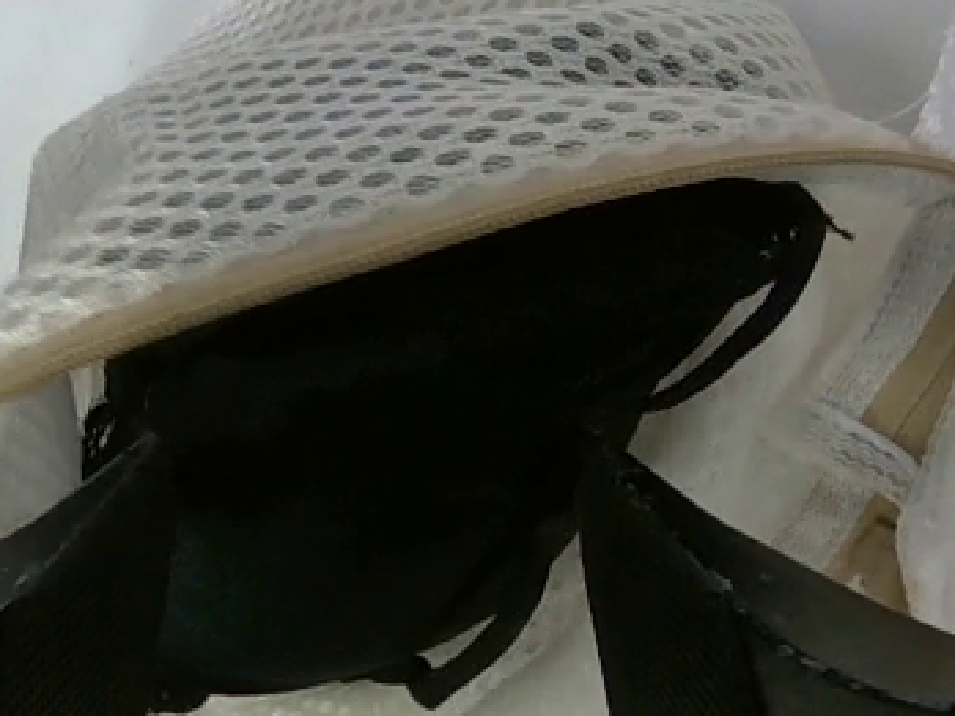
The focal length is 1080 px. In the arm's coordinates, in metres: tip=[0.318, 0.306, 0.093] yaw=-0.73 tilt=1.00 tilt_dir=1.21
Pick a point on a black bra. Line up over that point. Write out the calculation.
Black bra: at (393, 371)
Going straight down, the gripper lands at: (428, 477)
Gap right in the picture ≈ -0.001 m
Gap up in the picture ≈ 0.016 m
Picture right, in the arm's axes = (cos(yaw), sin(yaw)) = (cos(-0.73), sin(-0.73)) = (0.745, -0.667)
Picture up, in the arm's axes = (-sin(yaw), cos(yaw)) = (0.667, 0.745)
Move = gap right × picture right + gap up × picture up = -0.001 × (0.745, -0.667) + 0.016 × (0.667, 0.745) = (0.010, 0.013) m
Goal = tip + move = (0.318, 0.306) + (0.010, 0.013) = (0.328, 0.319) m
Distance to move = √(0.010² + 0.013²) = 0.016 m
Lined up before moving (within 0.02 m)? 0.016 < 0.02, so yes
